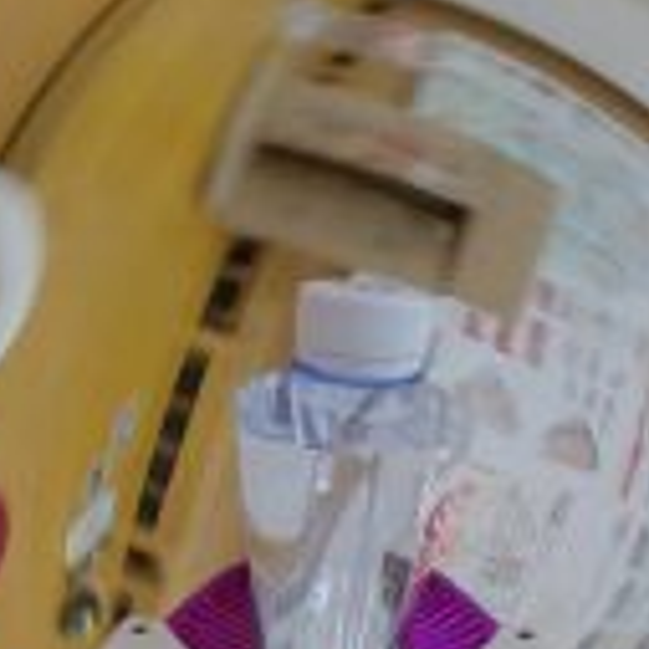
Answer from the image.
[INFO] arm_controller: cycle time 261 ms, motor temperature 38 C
Give me the range from the camera to the wooden worktop at <120, 125>. In cm, please. Number only.
=> 26.2
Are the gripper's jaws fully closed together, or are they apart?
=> Open, with the jaws apart
Which one is more distant from the lens: the spot at pixel <293, 63> or the spot at pixel <636, 549>?
=> spot at pixel <636, 549>
Distance of the light wooden tabletop at <68, 74> from the lens? In cm, please. Number only.
=> 21.3
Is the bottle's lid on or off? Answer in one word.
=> On
Find the depth of the spot at pixel <457, 196>. In cm, please. Number only.
=> 51.5
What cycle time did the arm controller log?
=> The logged cycle time was 261 ms.
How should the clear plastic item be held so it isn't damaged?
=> Gently, without squeezing hard
